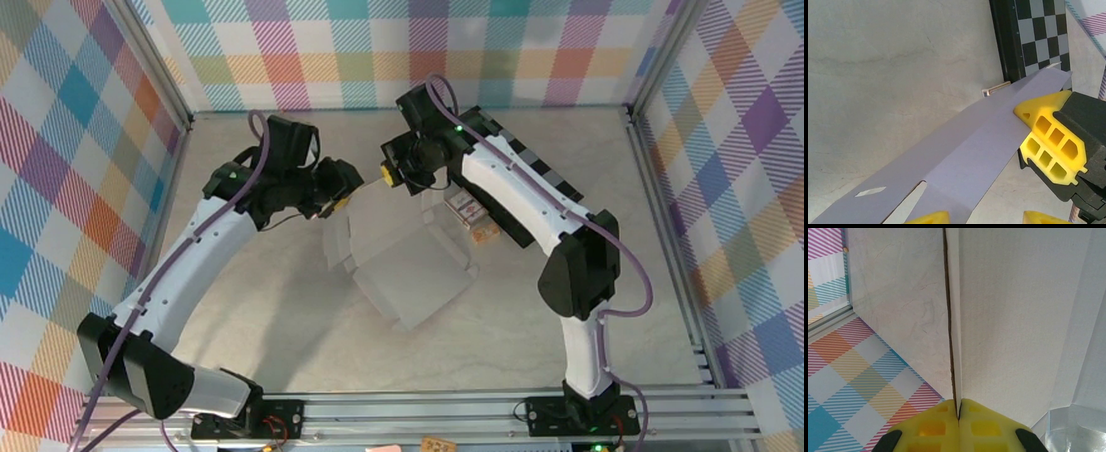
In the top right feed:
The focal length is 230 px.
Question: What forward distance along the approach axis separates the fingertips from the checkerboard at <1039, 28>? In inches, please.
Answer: Close to 15.8 in.

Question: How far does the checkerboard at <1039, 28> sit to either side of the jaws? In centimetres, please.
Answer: Close to 10.4 cm to the right.

